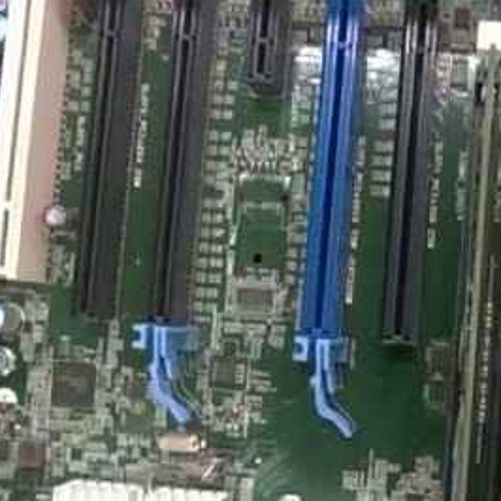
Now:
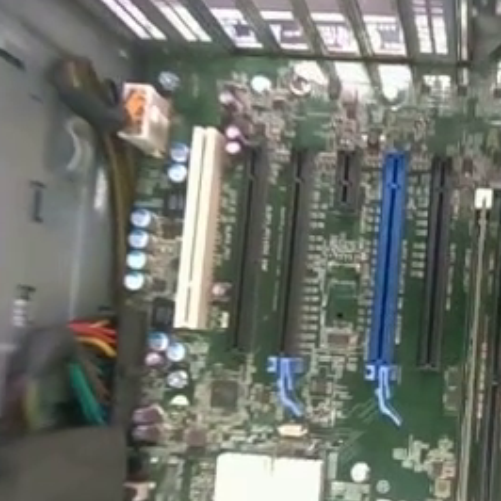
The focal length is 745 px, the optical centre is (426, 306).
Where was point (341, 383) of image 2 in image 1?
[260, 367]
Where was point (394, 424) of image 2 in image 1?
[342, 433]
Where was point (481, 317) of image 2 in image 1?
[484, 260]
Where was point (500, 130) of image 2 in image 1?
out of view
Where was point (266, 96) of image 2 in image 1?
out of view
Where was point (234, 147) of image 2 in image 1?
out of view
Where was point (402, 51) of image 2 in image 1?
out of view
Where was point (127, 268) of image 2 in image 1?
out of view
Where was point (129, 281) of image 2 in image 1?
out of view
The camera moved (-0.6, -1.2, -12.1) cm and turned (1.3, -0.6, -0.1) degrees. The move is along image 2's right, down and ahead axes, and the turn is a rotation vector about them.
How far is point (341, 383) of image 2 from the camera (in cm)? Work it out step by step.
Match in image 1: (260, 367)
Lens distortion: small
With the camera's turn undone = (260, 367) rotated by (-1.3, 0.6, 0.1) degrees = (268, 384)
Parallax in x = 268 - 341 = -73 px
Pixels from centre = 268 - 426 = -158 px
Depth = (focal length · move right - pixels from centre · move ahead) / parallax = (745 · (-0.6) - (-158) · (-12.1)) / (-73) = (-447 - 1911.8) / (-73) = -2358.8 / (-73) = 32.3 cm
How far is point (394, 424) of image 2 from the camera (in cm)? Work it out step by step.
Match in image 1: (342, 433)
Lens distortion: small
With the camera's turn undone = (342, 433) rotated by (-1.3, 0.6, 0.1) degrees = (349, 450)
Parallax in x = 349 - 394 = -45 px
Pixels from centre = 349 - 426 = -77 px
Depth = (focal length · move right - pixels from centre · move ahead) / parallax = (745 · (-0.6) - (-77) · (-12.1)) / (-45) = (-447 - 931.7) / (-45) = -1378.7 / (-45) = 30.6 cm
